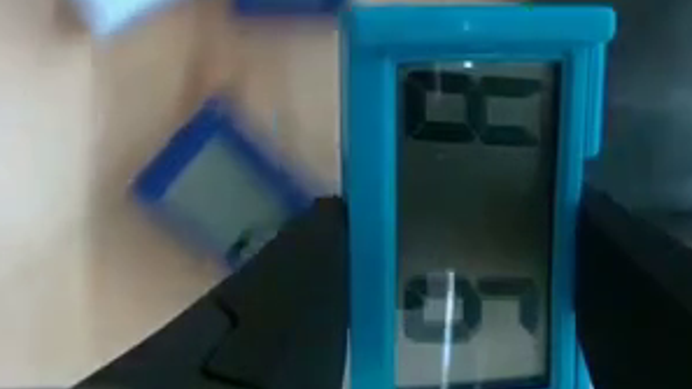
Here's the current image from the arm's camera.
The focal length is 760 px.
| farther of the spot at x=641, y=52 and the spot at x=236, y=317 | spot at x=641, y=52 |
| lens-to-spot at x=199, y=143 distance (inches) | 8.2 |
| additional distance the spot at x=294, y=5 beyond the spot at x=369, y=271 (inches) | 4.5 |
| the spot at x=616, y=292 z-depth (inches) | 3.3 |
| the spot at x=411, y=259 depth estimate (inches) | 4.0 |
